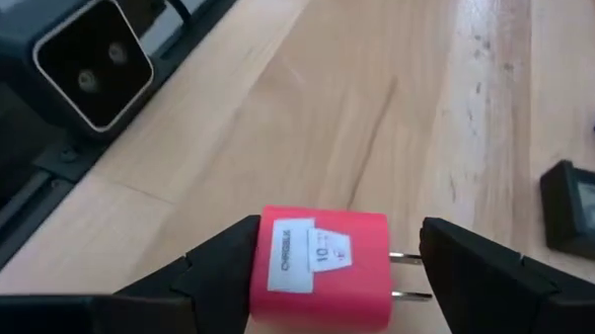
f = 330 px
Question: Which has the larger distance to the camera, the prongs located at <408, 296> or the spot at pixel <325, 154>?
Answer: The spot at pixel <325, 154>.

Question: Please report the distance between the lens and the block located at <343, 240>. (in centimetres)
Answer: The depth is 9.0cm.

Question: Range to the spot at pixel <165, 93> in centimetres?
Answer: 16.1cm, roughly.

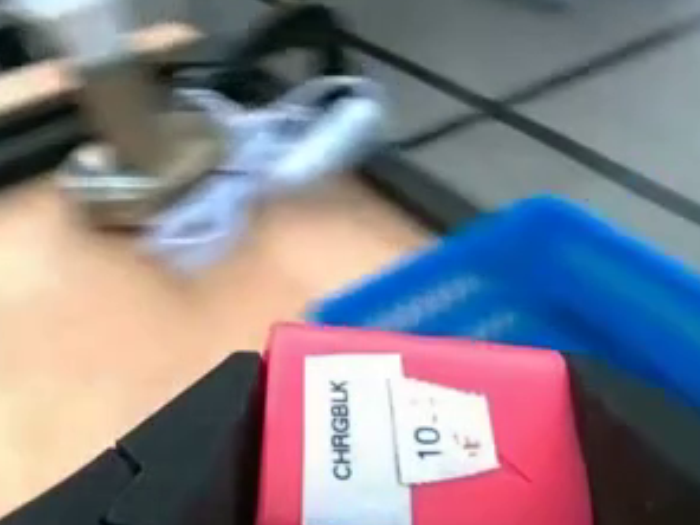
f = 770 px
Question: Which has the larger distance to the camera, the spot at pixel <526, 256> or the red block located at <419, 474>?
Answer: The spot at pixel <526, 256>.

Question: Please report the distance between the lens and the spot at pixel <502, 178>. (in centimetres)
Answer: The depth is 185.9cm.

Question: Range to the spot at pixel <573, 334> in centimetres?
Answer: 31.9cm, roughly.

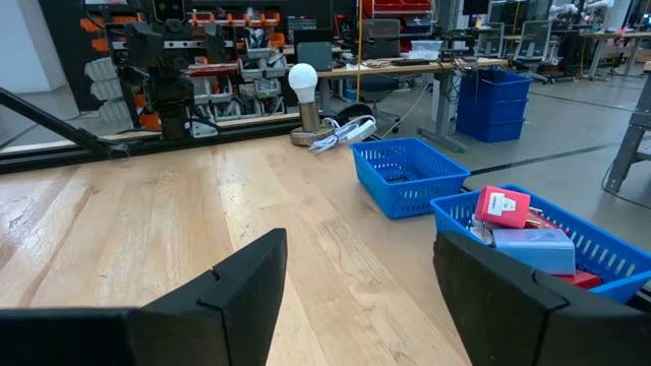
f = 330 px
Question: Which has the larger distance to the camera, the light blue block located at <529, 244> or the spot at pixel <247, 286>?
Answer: The light blue block located at <529, 244>.

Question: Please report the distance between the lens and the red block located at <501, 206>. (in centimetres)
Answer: The depth is 30.1cm.

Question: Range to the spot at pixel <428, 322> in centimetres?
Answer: 27.4cm, roughly.

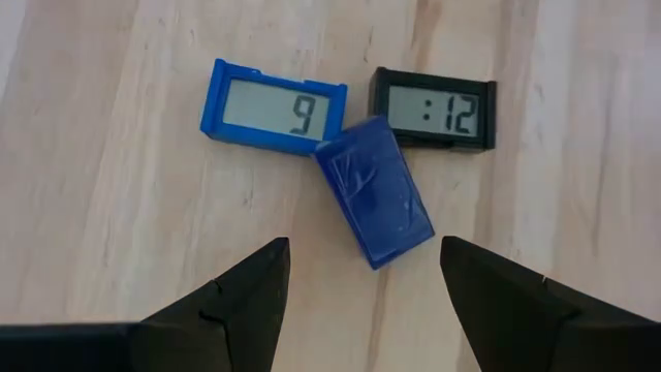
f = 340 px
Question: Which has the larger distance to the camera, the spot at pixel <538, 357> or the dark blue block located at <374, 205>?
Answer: The dark blue block located at <374, 205>.

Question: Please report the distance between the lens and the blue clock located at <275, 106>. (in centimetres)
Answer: The depth is 15.8cm.

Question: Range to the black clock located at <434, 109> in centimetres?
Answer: 17.1cm, roughly.

